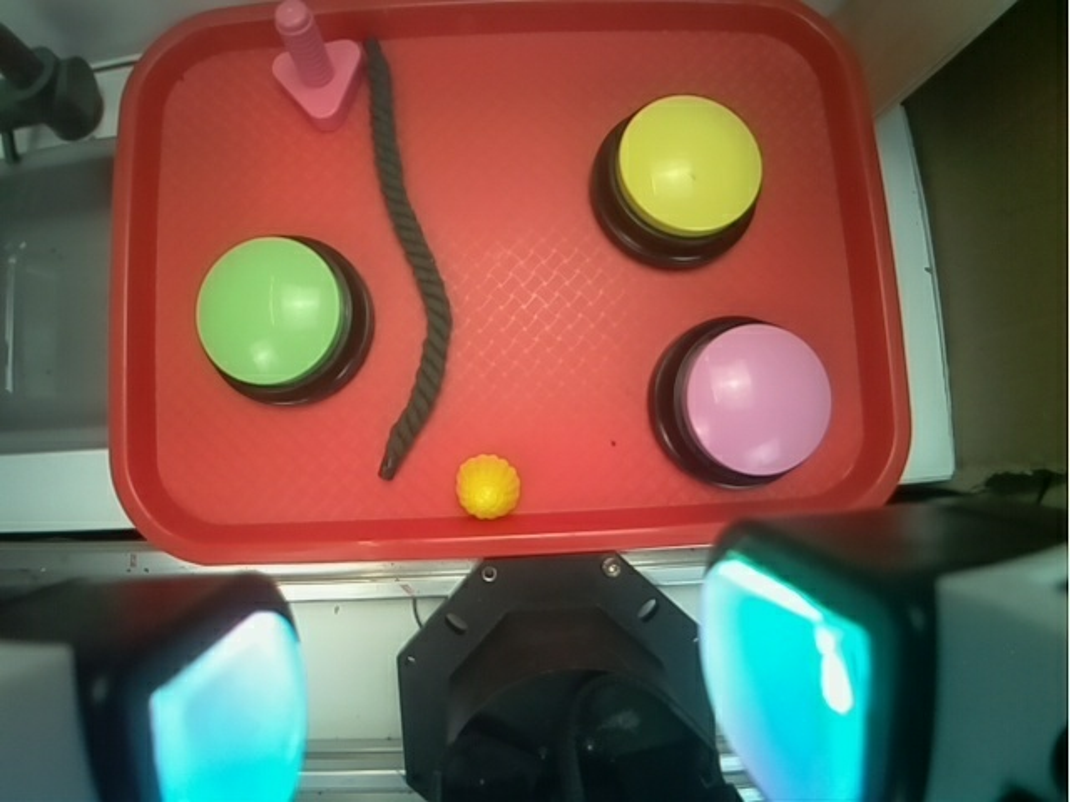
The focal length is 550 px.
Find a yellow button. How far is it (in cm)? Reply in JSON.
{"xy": [689, 162], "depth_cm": 26.3}
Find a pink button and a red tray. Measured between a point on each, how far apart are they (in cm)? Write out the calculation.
Pink button: pixel (756, 398), depth ≈ 25.1 cm
Red tray: pixel (552, 451), depth ≈ 28.7 cm
Gap across the image ≈ 9.5 cm
Depth gap = 28.7 − 25.1 = 3.6 cm
Distance = √(gap across the image² + depth gap²) = √(9.5² + 3.6²) = 10.2 cm
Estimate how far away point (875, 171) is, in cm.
28.5
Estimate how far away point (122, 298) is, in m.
0.275
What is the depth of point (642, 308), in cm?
29.2
